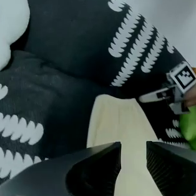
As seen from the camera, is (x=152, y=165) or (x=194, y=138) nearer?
(x=152, y=165)

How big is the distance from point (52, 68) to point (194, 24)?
61.6cm

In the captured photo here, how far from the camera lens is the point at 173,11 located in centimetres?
20.9

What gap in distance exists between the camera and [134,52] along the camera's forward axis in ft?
0.958

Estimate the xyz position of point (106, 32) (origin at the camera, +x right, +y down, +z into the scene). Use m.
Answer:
(0.016, -0.201, 0.261)

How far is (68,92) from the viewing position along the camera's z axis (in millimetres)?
291

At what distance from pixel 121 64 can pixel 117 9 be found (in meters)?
0.180

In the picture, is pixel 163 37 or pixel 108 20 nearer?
pixel 108 20

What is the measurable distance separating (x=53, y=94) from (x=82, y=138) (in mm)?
139

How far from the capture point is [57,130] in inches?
8.38

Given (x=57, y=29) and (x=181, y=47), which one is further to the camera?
(x=181, y=47)

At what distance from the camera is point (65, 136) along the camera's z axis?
213 millimetres

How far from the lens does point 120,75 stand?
33.8 cm

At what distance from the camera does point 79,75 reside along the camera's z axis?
343mm

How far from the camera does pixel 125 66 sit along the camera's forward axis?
31.8cm

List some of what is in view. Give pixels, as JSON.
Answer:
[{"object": "shorts", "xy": [120, 128]}]

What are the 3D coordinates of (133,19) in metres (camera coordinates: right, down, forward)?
(0.095, -0.258, 0.239)

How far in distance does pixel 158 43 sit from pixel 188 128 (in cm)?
37.3
